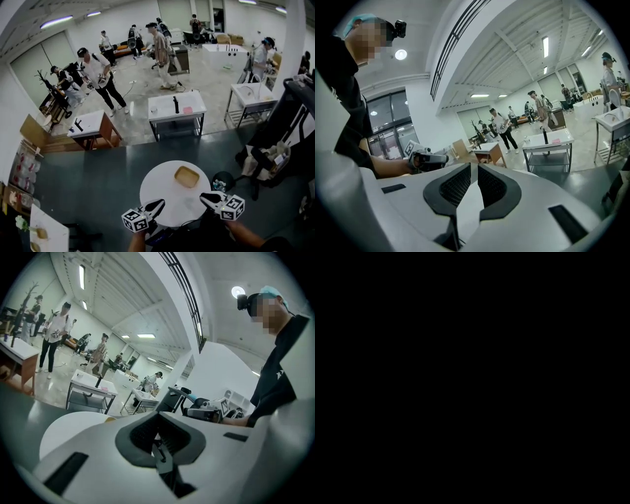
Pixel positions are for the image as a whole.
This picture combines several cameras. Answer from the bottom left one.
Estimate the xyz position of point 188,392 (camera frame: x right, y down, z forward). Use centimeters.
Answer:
(94.4, 43.8, 211.0)

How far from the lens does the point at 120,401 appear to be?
229.1 cm

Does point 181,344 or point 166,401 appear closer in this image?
point 166,401

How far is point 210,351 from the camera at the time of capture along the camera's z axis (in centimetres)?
254.3

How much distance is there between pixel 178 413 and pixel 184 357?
163.1 cm

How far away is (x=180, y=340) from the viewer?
95.31 inches

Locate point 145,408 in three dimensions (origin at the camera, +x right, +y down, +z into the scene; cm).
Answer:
(-37.4, 103.2, 232.1)

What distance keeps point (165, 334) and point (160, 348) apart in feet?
3.36

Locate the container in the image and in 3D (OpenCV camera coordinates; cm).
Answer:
[110,418], at (-26.0, 23.5, 35.2)

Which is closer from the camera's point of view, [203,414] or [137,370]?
[203,414]

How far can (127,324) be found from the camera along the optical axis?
312.7cm

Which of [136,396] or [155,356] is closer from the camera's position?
[136,396]

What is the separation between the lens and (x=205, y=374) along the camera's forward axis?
239.3cm

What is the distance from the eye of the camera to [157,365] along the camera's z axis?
5654mm

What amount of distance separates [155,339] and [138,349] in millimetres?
2103

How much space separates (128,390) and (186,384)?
2.80 metres

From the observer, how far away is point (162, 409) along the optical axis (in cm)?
145.2

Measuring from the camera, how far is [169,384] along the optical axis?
213.9 cm
